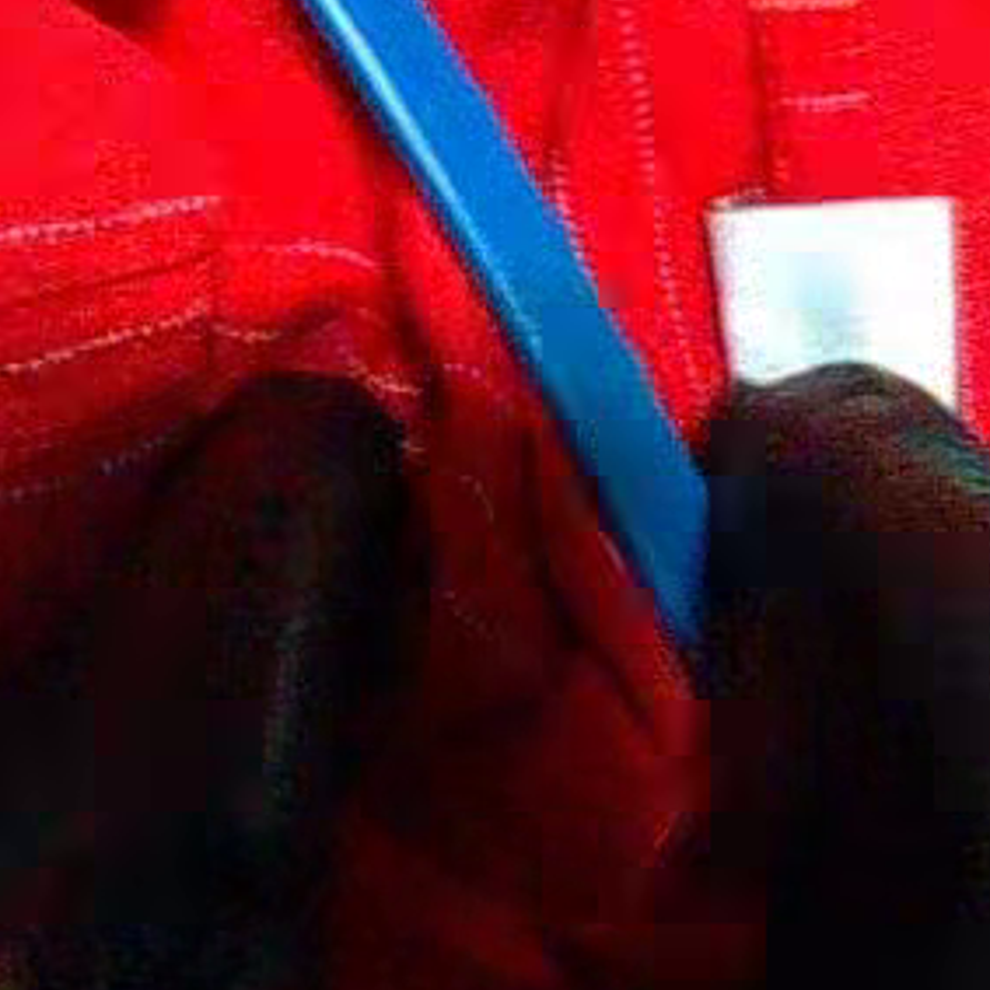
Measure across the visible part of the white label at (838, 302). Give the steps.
Physical span ≈ 1.7 cm
Endpoints: (722, 302), (956, 302)
Span in pixels = 956 − 722 = 234 px
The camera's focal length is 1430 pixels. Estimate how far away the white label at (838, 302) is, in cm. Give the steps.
Distance = focal length × physical span / span in pixels = 1430 × 1.7 / 234 = 10.4 cm
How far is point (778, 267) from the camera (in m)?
0.096
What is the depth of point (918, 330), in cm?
9.8
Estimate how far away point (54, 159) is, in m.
0.077
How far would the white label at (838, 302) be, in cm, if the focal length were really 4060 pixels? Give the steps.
Distance = focal length × physical span / span in pixels = 4060 × 1.7 / 234 = 29.5 cm
